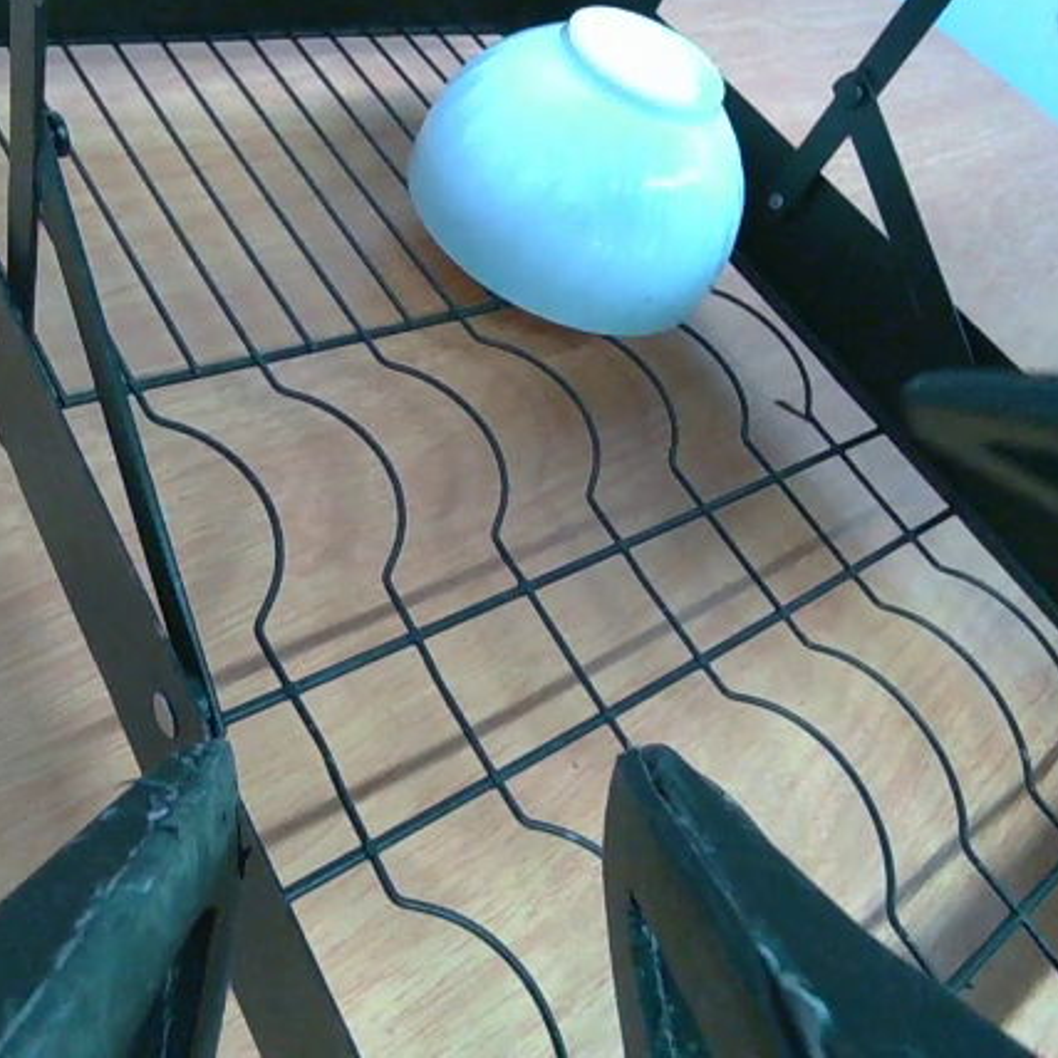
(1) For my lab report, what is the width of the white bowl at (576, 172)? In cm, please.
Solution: about 10.6 centimetres
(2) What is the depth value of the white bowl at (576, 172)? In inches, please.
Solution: about 11.4 inches
